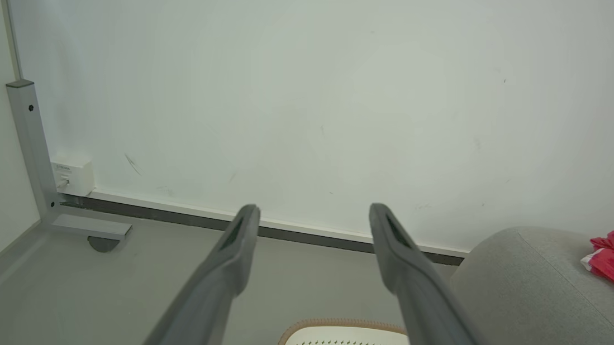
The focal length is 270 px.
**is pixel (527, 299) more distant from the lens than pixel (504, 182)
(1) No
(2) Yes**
(1)

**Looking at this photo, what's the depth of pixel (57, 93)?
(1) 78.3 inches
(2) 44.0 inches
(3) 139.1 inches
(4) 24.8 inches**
(4)

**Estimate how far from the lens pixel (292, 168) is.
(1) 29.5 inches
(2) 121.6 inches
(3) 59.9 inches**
(1)

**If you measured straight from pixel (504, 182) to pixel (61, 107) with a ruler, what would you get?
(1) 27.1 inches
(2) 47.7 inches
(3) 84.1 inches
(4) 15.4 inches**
(2)

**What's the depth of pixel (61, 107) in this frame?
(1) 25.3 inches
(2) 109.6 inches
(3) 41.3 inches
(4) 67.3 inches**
(1)

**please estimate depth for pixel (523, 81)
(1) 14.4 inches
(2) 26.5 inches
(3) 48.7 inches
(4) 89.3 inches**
(2)

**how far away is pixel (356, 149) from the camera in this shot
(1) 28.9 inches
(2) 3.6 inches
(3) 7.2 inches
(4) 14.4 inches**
(1)

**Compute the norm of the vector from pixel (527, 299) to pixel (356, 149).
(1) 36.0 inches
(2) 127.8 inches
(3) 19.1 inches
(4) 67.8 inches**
(3)

